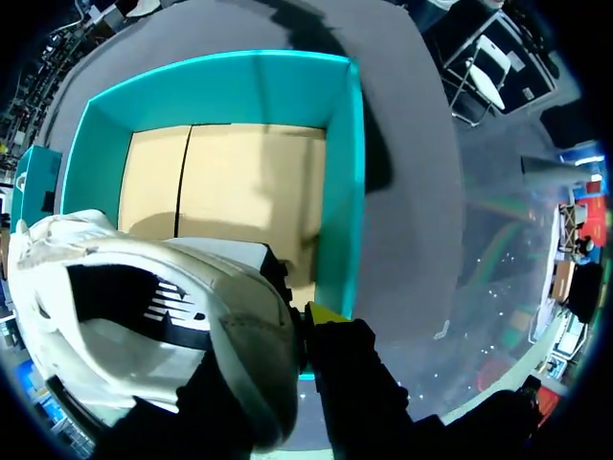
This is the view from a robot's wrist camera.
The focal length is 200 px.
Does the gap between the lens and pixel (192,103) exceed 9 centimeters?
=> Yes
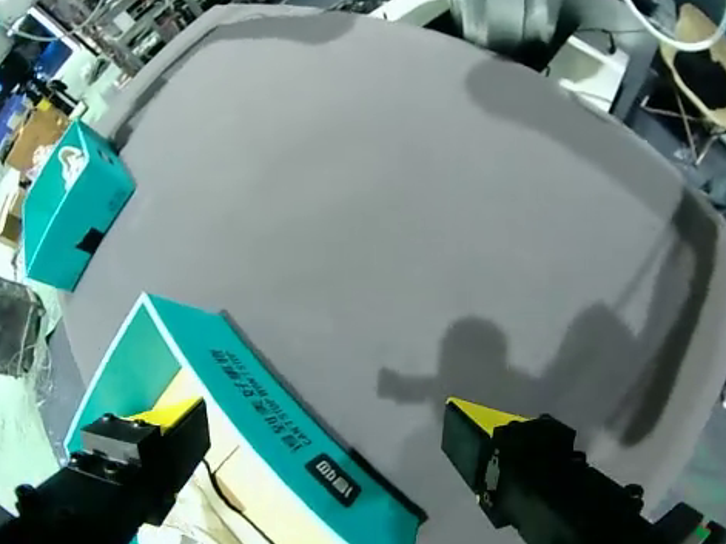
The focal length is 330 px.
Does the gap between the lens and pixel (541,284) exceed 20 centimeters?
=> Yes
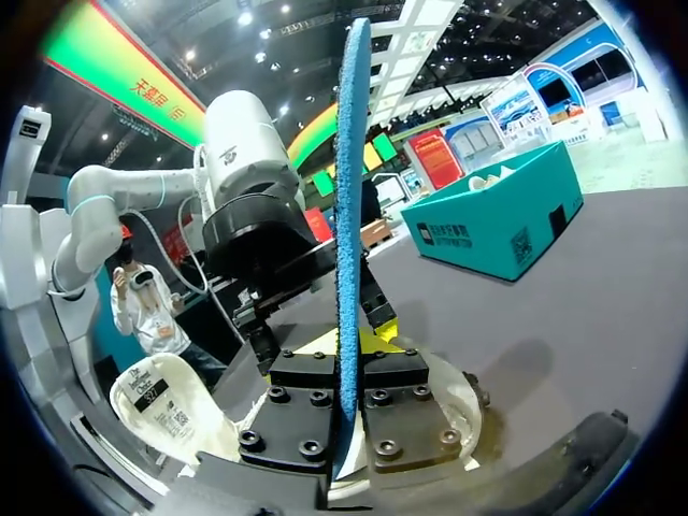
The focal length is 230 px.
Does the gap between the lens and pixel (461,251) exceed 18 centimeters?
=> Yes
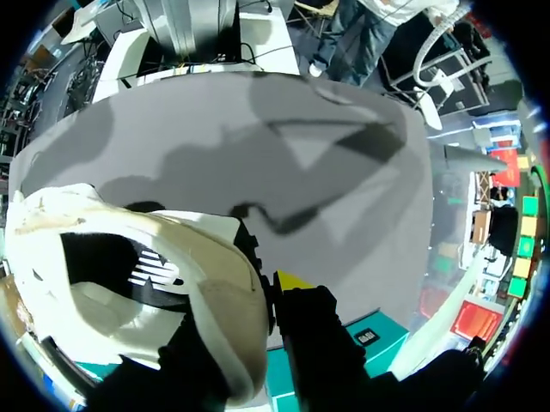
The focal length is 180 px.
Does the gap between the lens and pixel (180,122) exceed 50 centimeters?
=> No
